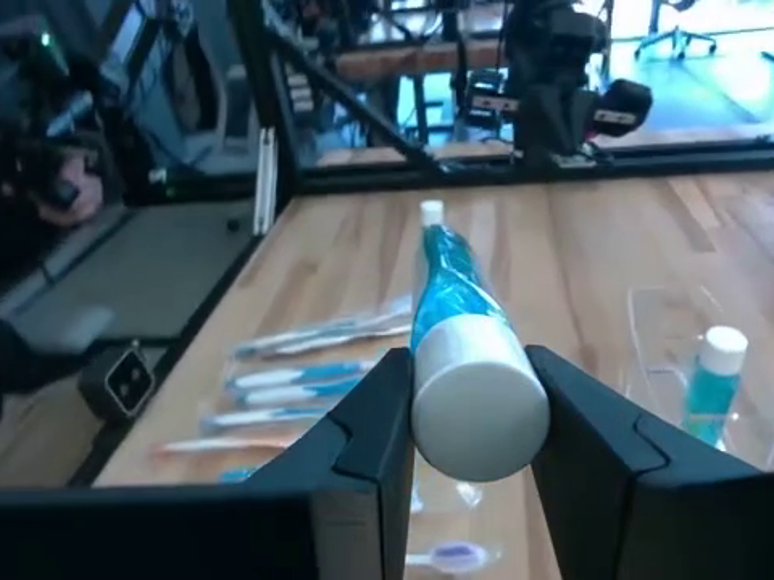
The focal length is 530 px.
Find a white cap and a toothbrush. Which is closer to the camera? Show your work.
White cap: pixel (723, 348), depth ≈ 29.8 cm
Toothbrush: pixel (278, 395), depth ≈ 43.4 cm
Depths: 29.8 < 43.4
Closer to the camera: white cap
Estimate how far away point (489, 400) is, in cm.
8.3
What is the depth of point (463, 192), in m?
0.727
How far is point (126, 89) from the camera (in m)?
0.761
